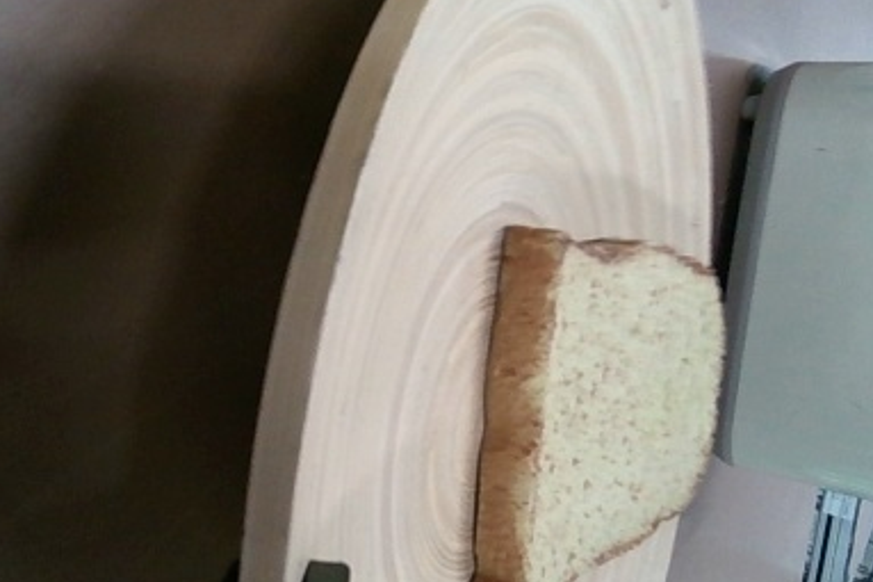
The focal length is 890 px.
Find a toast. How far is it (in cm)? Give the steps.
Position in the image: (602, 418)
Endpoints: (583, 575), (616, 239)
Size in the image = √((616 - 583)² + (575 - 239)²) = 338 px
Physical size ≈ 10.7 cm
Depth = focal length × physical size / size in the image = 890 × 10.7 / 338 = 28.2 cm
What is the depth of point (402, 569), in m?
0.223
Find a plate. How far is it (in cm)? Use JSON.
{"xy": [511, 211], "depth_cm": 24.4}
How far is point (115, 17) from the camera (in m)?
0.155
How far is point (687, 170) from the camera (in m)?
0.326
